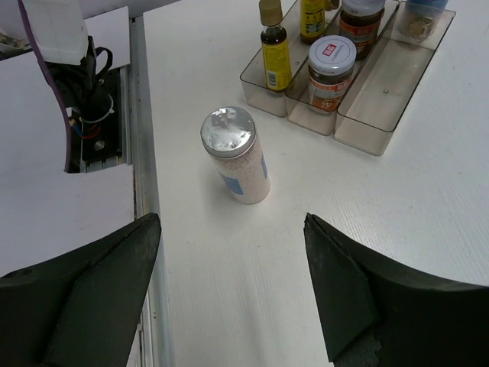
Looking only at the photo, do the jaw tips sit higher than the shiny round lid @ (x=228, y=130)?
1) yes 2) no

2) no

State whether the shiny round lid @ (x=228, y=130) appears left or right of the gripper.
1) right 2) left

2) left

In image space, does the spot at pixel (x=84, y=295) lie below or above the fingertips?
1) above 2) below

2) below

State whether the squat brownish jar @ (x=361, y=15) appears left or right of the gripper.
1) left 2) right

2) right

